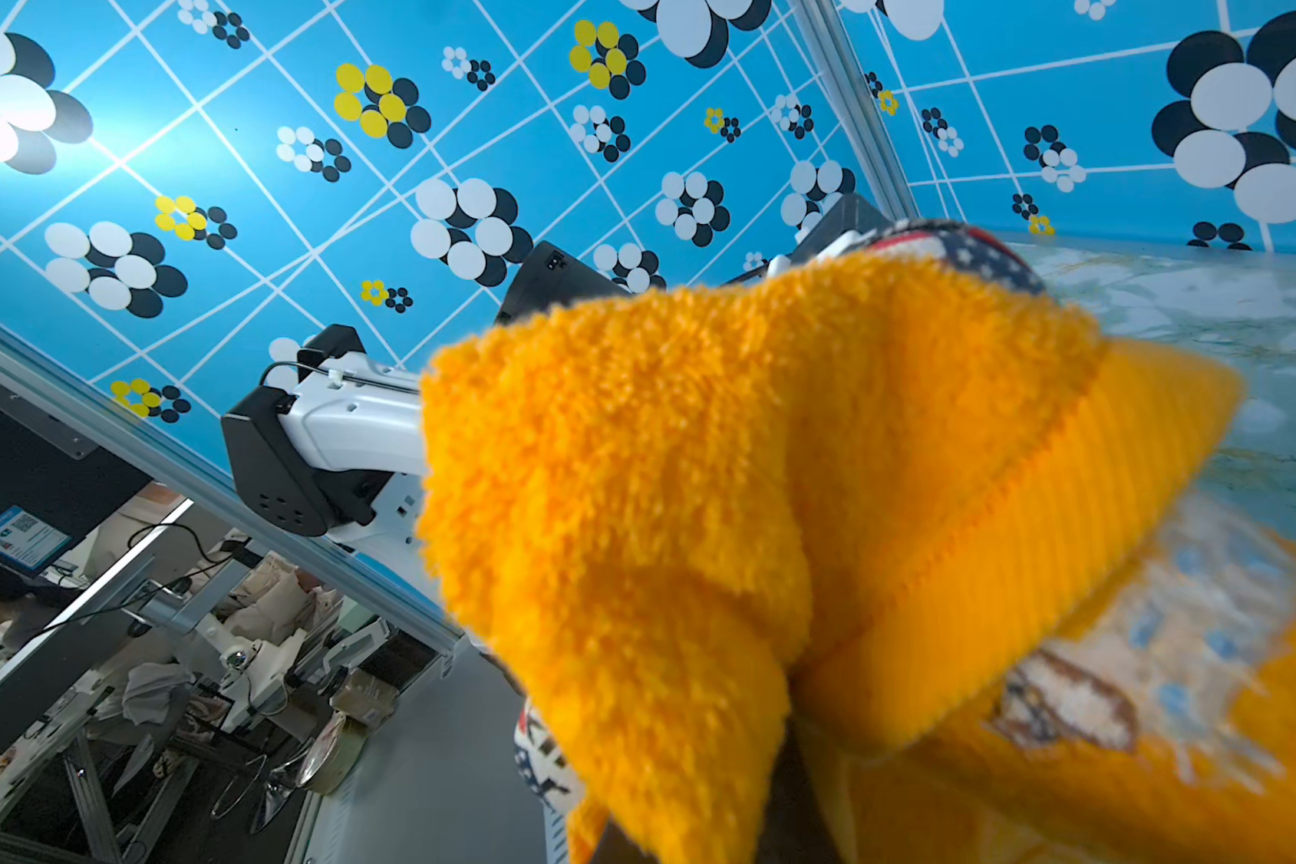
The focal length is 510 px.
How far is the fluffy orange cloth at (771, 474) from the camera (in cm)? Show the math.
True size ≈ 6.7 cm
Edge pixels: (515, 671), (1010, 292)
Apparent size = √((1010 - 515)² + (671 - 292)²) = 623 px
Distance = focal length × true size / apparent size = 510 × 6.7 / 623 = 5.5 cm
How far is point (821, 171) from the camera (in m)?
0.817
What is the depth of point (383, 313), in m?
0.699
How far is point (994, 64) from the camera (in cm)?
58.8
